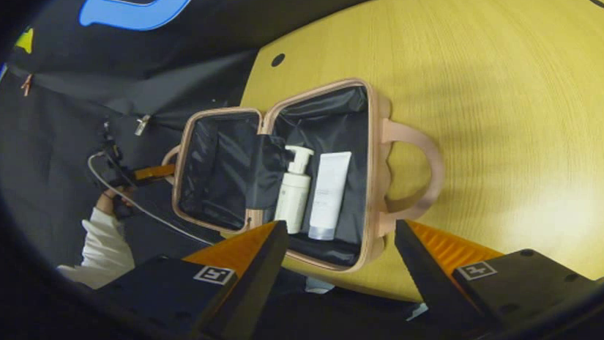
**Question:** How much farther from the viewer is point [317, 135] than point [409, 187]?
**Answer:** approx. 111mm

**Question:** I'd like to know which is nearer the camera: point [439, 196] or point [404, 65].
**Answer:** point [439, 196]

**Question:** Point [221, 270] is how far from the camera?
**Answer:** approx. 82mm

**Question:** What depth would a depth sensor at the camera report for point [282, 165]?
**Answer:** approx. 416mm

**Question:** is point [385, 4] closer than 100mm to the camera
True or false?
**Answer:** false

